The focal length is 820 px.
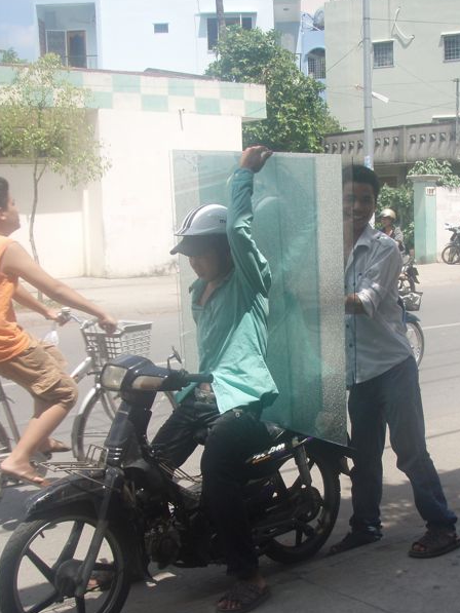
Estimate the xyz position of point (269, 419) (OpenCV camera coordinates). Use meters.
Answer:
(0.18, 0.52, 3.79)

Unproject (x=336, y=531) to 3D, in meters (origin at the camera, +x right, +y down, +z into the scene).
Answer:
(0.58, 1.22, 4.44)

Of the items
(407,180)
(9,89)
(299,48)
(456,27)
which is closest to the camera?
(9,89)

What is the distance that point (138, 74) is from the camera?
19.6 m

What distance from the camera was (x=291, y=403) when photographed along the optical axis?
3.78 m

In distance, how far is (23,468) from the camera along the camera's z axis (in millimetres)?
4361

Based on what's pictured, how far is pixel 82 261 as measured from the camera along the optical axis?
66.3ft

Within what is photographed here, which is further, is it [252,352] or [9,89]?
[9,89]

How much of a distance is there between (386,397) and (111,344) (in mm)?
1833

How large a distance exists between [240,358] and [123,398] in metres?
0.51

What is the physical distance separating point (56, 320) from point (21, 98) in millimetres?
11693

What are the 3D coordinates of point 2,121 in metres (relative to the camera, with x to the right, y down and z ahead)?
(-4.20, -3.41, 15.18)

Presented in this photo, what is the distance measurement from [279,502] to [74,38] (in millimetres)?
40721

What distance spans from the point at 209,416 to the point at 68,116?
12.7m

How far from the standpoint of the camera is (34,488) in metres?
5.31

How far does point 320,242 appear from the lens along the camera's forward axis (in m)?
3.60

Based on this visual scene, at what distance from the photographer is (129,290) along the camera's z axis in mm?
17584

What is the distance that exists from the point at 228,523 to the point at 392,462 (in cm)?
267

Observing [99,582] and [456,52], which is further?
[456,52]

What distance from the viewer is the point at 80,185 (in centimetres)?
1954

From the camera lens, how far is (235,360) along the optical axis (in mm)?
3431

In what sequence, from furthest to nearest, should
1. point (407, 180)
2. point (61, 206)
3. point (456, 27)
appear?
point (456, 27) → point (407, 180) → point (61, 206)

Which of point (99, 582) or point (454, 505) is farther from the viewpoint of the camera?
point (454, 505)
